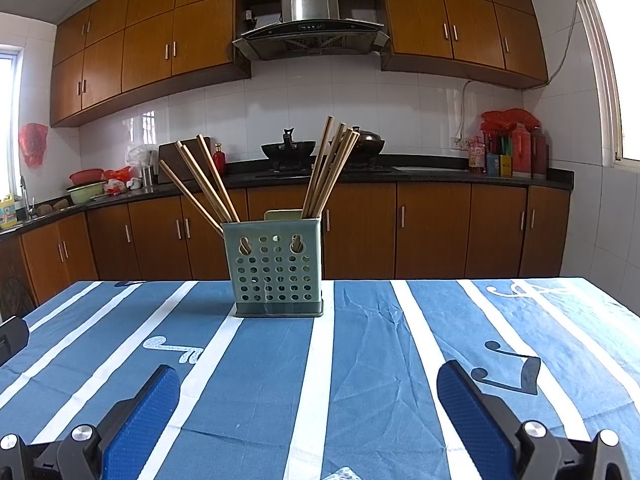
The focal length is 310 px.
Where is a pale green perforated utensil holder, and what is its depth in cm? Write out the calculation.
Pixel: (272, 255)
Opposite edges: (228, 265), (320, 262)
Span in pixels = √((320 − 228)² + (265 − 262)²) = 92 px
True span ≈ 12.8 cm
Distance from the camera = focal length × true span ÷ span in pixels = 310 × 12.8 ÷ 92 = 43.1 cm
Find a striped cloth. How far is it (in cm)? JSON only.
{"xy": [308, 468], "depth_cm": 21.1}
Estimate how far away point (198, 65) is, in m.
1.44
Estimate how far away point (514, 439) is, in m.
0.06
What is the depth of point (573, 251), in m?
1.37
